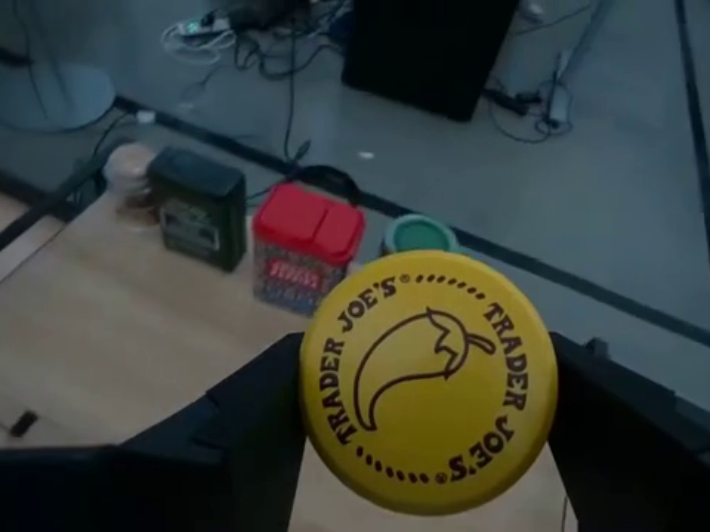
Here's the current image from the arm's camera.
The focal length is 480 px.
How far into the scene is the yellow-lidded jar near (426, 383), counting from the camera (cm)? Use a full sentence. The camera is separated from the yellow-lidded jar near (426, 383) by 8.1 cm.
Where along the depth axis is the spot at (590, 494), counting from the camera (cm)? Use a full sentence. From where the picture was taken, the spot at (590, 494) is about 7.7 cm away.
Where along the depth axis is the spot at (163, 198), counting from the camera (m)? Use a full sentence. The distance between the lens and the spot at (163, 198) is 0.326 m.
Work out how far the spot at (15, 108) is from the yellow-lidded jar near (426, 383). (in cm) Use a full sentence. Measured in 3D, the distance from the spot at (15, 108) to the yellow-lidded jar near (426, 383) is 210.8 cm.
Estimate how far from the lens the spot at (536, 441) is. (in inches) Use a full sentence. Along the camera's viewing axis, the spot at (536, 441) is 3.1 in out.
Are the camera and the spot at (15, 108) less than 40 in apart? nope
